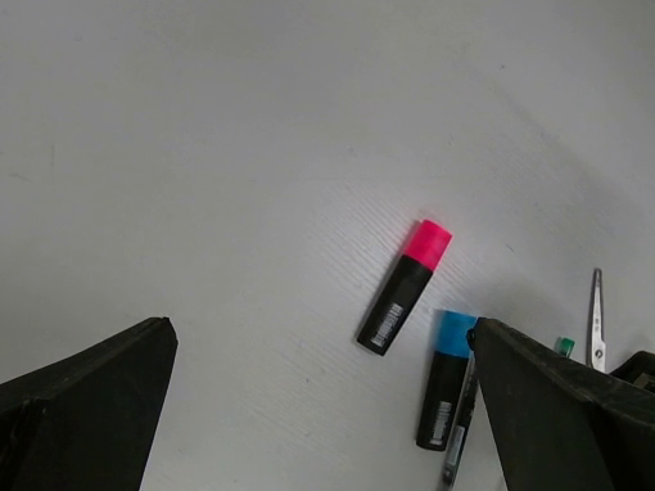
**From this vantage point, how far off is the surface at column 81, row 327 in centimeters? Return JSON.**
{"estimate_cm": 32.6}

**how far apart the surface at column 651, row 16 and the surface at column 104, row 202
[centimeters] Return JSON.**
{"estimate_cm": 48.4}

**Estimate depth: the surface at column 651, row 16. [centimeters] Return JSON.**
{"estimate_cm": 44.8}

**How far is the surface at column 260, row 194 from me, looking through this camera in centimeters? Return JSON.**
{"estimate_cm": 35.8}

